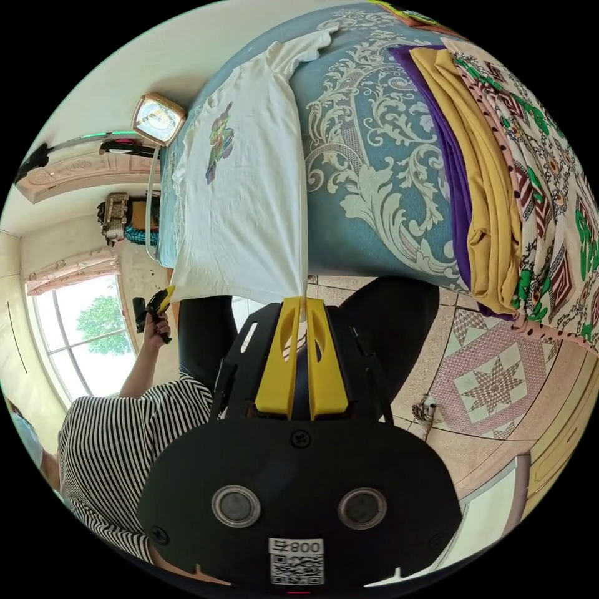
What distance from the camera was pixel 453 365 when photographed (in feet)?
2.495

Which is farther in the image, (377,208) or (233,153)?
(233,153)

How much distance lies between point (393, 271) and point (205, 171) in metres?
0.757

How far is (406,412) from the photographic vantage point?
1.016 meters

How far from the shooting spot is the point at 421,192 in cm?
17.0

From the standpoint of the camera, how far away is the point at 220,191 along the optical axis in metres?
0.448

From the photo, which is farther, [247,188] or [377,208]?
[247,188]

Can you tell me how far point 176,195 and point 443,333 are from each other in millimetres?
1764

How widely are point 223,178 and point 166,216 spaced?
36.87 inches

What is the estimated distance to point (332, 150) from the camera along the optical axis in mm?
230

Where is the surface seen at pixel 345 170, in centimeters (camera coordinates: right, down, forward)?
(7.1, -21.5, 22.6)

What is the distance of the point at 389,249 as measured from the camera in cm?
21.9

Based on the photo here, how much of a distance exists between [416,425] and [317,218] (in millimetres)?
1485

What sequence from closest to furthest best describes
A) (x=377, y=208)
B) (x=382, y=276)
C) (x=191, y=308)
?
(x=377, y=208), (x=382, y=276), (x=191, y=308)

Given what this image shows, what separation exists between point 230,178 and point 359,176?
0.390 meters

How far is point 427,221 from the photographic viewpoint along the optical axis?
0.573 ft

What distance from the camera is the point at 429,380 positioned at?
0.881m

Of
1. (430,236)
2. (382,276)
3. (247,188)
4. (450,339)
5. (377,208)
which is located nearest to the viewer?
(430,236)

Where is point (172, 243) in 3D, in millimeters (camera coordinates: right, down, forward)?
(-812, -396, 893)

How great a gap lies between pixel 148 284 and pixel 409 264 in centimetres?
456.1

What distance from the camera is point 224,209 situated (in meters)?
0.436

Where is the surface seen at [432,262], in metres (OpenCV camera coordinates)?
(0.175, -0.058, 0.192)

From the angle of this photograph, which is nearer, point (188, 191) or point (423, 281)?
point (423, 281)
